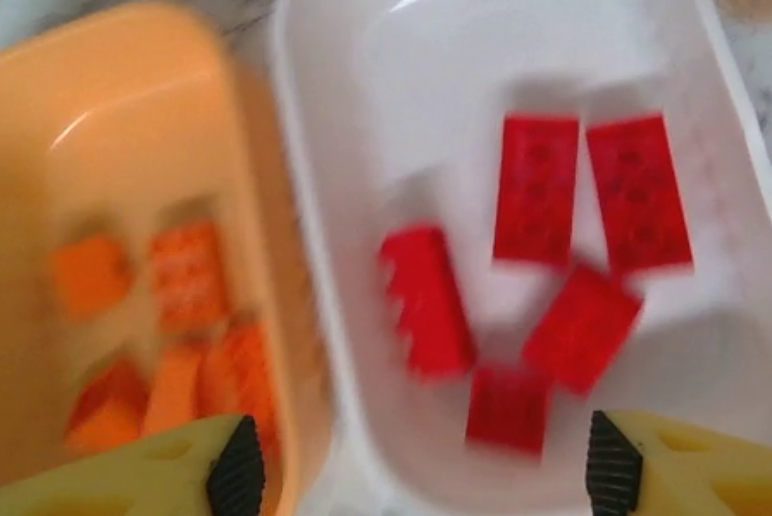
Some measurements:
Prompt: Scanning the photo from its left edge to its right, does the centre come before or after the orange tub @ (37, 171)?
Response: after

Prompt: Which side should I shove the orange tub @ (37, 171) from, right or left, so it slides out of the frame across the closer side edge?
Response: right

